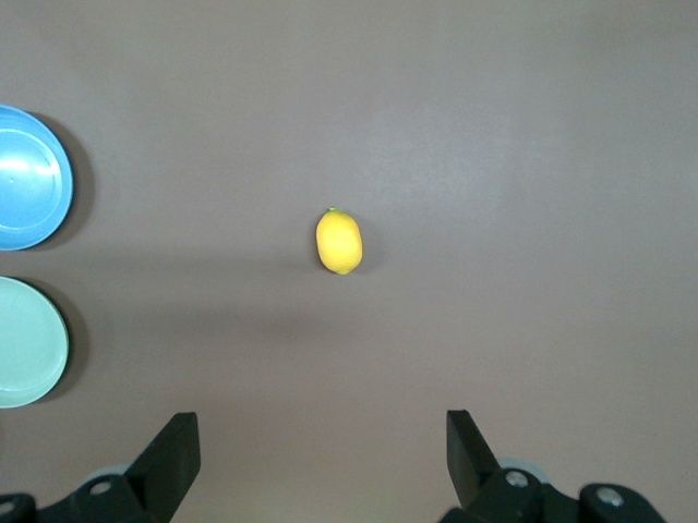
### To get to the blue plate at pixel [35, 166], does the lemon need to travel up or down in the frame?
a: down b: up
b

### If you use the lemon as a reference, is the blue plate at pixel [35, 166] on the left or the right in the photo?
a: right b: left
b

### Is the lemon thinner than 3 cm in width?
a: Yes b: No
b

